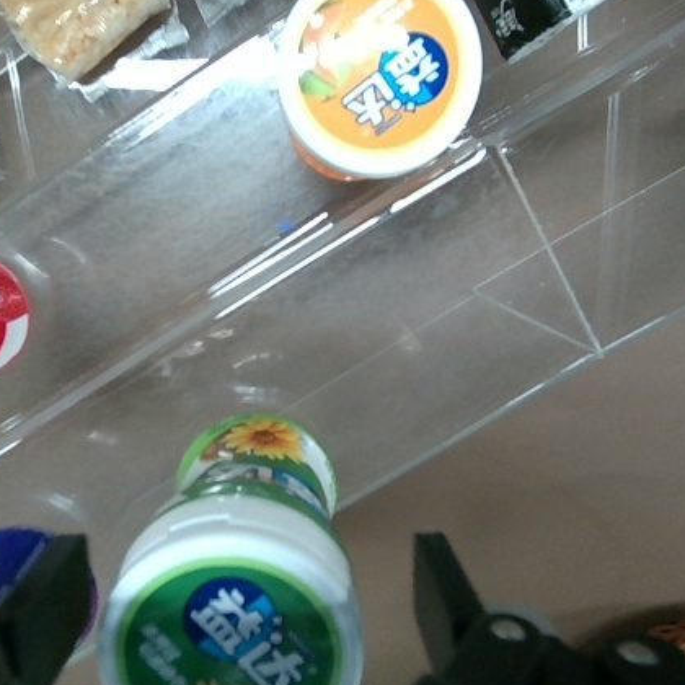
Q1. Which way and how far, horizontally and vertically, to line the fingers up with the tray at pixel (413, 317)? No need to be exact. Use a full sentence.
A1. You point straight at the tray after moving 47 mm right and 51 mm up.

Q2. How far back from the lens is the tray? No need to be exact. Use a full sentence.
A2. As far as I can tell, the tray is 200 mm from the camera.

